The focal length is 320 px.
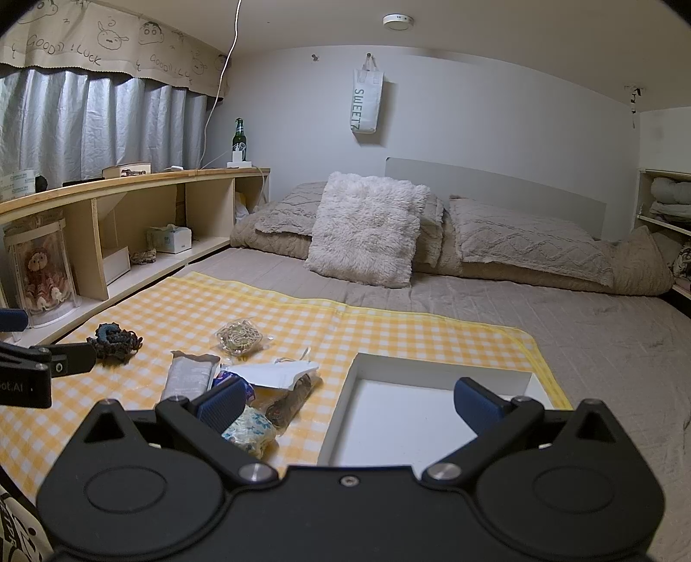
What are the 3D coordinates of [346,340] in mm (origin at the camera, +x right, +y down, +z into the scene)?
(-17, 89, 696)

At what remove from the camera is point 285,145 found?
4.726 ft

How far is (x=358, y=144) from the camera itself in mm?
1399

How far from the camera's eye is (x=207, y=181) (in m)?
1.195

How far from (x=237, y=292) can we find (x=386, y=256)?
46.5 centimetres

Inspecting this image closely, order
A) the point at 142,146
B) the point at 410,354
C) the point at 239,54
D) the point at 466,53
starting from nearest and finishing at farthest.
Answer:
the point at 410,354 → the point at 142,146 → the point at 466,53 → the point at 239,54

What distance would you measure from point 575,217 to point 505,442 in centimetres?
174.6

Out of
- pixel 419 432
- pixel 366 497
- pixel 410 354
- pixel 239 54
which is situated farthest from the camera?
pixel 239 54

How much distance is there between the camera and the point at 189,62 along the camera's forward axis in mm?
1014

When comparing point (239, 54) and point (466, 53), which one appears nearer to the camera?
point (466, 53)

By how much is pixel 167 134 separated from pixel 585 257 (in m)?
1.826

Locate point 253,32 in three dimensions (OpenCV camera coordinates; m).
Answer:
(-0.451, -1.191, 1.021)

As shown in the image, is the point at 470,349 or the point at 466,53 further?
the point at 466,53

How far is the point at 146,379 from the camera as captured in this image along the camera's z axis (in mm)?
453

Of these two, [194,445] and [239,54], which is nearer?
[194,445]

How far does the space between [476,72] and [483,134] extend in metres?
0.320

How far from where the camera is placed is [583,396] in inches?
19.97

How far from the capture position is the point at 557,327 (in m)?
0.798

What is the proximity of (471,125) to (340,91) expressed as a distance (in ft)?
2.087

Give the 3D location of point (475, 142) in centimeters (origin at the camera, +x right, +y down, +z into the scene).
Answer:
(56.8, -73.3, 130.9)

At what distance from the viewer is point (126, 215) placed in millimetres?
889

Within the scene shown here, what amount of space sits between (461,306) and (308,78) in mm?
1277

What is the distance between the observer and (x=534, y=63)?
3.400ft
